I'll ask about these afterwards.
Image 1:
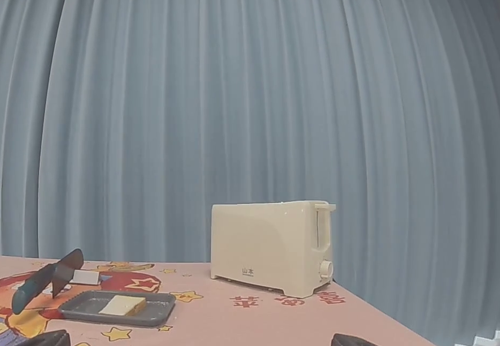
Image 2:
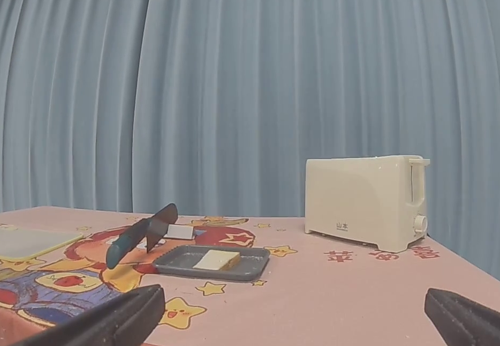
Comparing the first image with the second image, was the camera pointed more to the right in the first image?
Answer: Yes
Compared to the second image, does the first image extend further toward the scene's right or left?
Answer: Right
